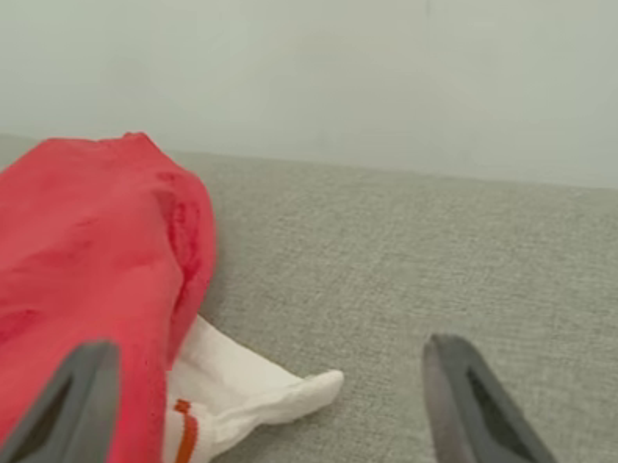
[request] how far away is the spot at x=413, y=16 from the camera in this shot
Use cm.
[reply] 49.7 cm
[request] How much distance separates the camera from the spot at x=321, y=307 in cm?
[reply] 25.4 cm
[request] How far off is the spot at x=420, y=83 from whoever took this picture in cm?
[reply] 51.5 cm
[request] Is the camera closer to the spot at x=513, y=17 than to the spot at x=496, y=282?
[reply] no
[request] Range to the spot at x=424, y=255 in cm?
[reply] 28.0 cm
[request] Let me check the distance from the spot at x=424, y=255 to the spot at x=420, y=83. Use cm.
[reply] 25.8 cm
